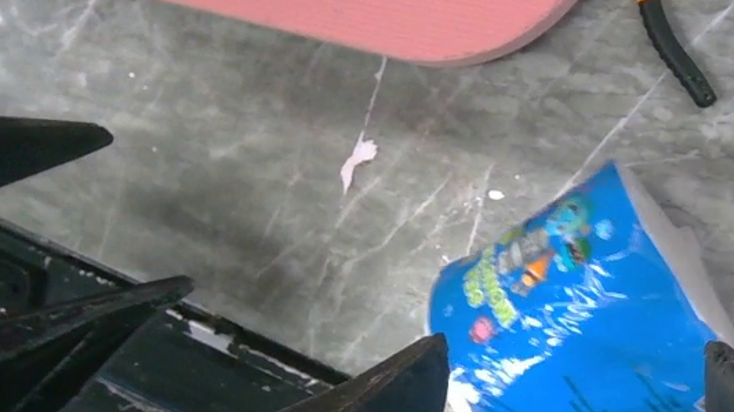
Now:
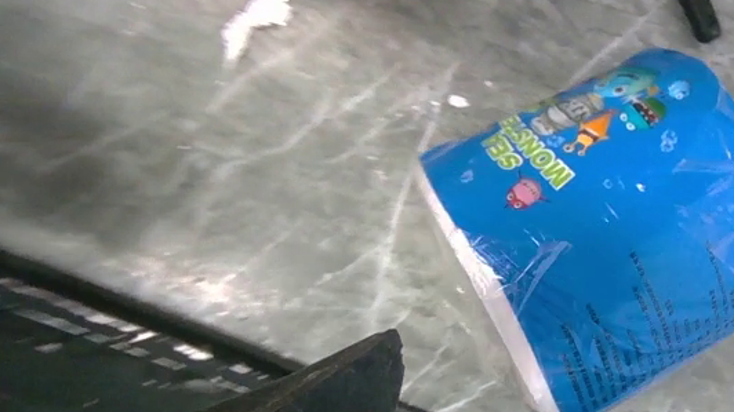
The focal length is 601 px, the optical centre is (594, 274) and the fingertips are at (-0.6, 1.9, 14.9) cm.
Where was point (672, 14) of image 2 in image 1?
[672, 87]
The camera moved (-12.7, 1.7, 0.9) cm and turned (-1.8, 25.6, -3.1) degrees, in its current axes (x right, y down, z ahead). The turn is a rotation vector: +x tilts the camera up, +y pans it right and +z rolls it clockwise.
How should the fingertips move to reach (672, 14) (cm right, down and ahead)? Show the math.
Same point in image 1: (672, 87)
Lens distortion: small
With the camera's turn undone = (672, 87) rotated by (1.8, -25.6, 3.1) degrees = (407, 55)
Parallax in x = 407 - 672 = -265 px
Pixels from centre = 407 - 594 = -187 px
Depth = (focal length × move right - pixels from centre × move ahead) / parallax = (601 × (-12.7) - (-187) × 0.9) / (-265) = (-7632.7 - (-168.3)) / (-265) = -7464.4 / (-265) = 28.2 cm
Right of the camera = (x - centre x) × depth / focal length = (672 - 594) × 28.2 / 601 = 3.7 cm
Down from the camera = (y - centre y) × depth / focal length = (14 - 274) × 28.2 / 601 = -12.2 cm
From the fingertips = (right, down, depth) - fingertips = (3.7, -12.2, 28.2) - (-0.6, 1.9, 14.9) = (4.3, -14.1, 13.3) cm
Between the fingers? no
